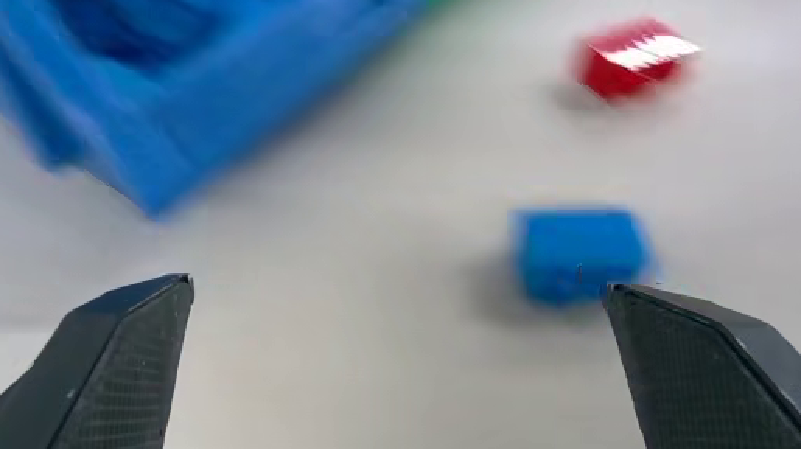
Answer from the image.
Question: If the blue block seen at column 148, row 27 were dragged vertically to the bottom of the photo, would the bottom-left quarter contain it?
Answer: yes

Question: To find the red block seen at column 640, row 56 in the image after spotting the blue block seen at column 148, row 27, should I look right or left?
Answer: right

